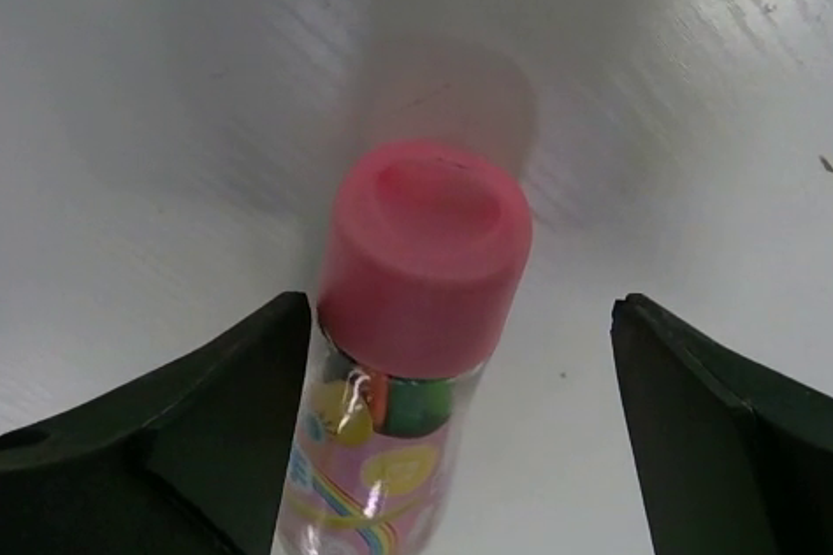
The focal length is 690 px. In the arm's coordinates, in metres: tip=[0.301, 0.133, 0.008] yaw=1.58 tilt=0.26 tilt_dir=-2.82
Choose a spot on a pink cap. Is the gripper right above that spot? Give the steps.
Pink cap: at (433, 225)
Going straight down, the gripper lands at: (458, 304)
Error right in the picture ~ -0.005 m
Error up in the picture ~ 0.021 m
Picture right, in the arm's axes = (cos(yaw), sin(yaw)) = (cos(1.58), sin(1.58)) = (-0.009, 1.000)
Picture up, in the arm's axes = (-sin(yaw), cos(yaw)) = (-1.000, -0.009)
Move = error right * picture right + error up * picture up = -0.005 * (-0.009, 1.000) + 0.021 * (-1.000, -0.009) = (-0.021, -0.005) m
New position = tip + move = (0.301, 0.133) + (-0.021, -0.005) = (0.280, 0.128) m
Length of the move = sqrt((-0.021)**2 + (-0.005)**2) = 0.022 m
Lined up (within 0.02 m)? 0.022 >= 0.02, so no
